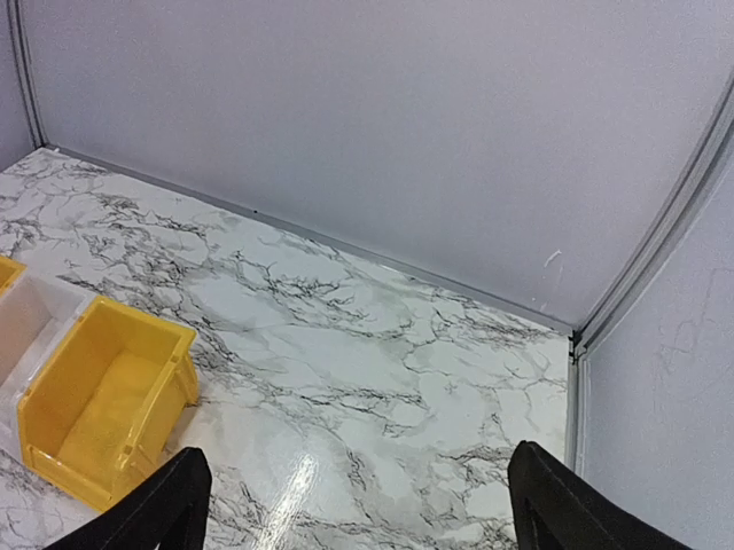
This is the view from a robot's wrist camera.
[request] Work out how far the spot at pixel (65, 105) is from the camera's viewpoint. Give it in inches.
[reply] 24.1
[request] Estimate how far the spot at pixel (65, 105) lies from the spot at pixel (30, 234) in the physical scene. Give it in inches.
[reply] 12.6
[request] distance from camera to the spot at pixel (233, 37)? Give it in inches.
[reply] 17.0
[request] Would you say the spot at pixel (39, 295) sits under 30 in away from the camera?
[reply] yes
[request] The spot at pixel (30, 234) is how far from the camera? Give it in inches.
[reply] 18.9
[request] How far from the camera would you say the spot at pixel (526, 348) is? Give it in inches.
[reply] 18.2
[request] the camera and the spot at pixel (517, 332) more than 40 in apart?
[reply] no
